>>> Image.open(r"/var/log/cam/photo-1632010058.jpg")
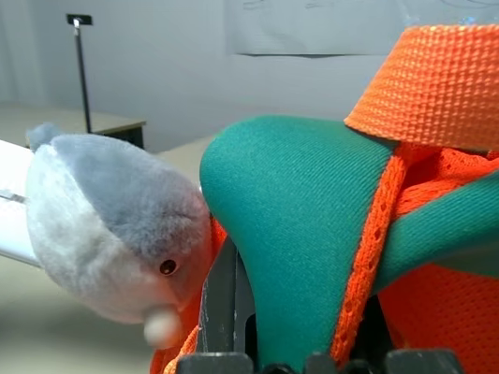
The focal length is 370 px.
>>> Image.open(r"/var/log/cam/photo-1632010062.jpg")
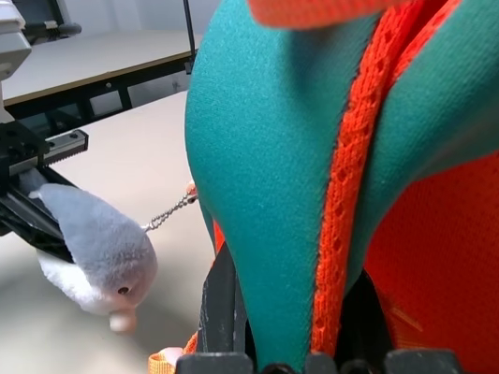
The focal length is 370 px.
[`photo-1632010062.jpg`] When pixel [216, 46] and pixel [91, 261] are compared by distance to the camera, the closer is pixel [216, 46].
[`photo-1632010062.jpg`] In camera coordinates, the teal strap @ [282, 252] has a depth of 7 centimeters.
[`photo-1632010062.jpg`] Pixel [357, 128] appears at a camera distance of 6 centimeters.
